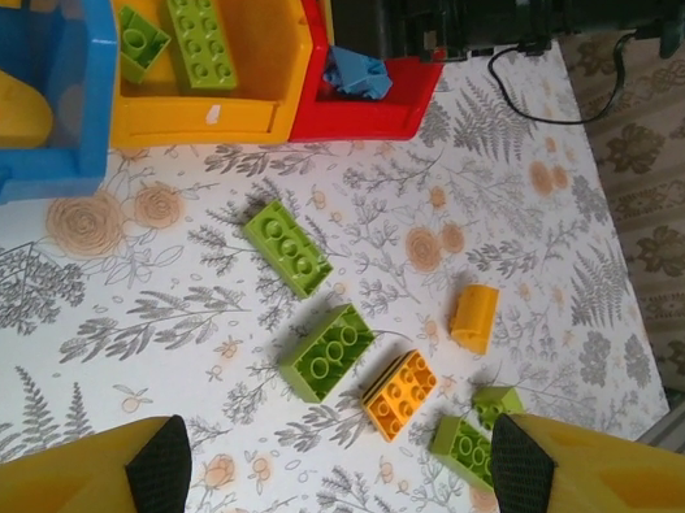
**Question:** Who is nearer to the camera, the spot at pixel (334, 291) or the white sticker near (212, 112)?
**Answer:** The white sticker near (212, 112), I think.

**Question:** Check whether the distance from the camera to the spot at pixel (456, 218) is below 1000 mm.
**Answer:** yep

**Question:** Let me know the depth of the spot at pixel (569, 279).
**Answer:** It's about 55.4 cm away.

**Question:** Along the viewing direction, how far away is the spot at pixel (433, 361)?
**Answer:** I'd say 41.0 cm.

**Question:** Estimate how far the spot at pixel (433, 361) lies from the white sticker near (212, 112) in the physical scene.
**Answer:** I'd say 25.4 cm.

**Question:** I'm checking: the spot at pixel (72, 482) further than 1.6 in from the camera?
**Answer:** yep

